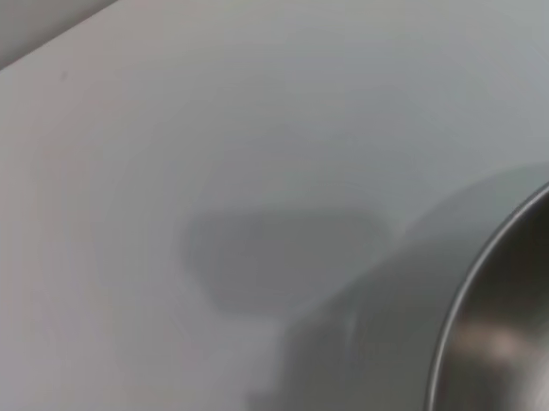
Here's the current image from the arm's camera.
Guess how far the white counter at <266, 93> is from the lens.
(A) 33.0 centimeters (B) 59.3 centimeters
(A)
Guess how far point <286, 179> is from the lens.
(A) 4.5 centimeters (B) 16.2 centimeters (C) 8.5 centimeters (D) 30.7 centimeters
(D)
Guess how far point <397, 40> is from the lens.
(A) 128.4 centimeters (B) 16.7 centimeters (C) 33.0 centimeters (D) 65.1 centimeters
(C)
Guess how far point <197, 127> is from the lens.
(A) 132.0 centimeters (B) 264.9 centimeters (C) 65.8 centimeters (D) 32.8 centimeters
(D)
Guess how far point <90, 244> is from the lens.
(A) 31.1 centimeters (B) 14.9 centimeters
(A)
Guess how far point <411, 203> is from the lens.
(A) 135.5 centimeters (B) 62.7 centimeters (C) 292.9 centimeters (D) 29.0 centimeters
(D)
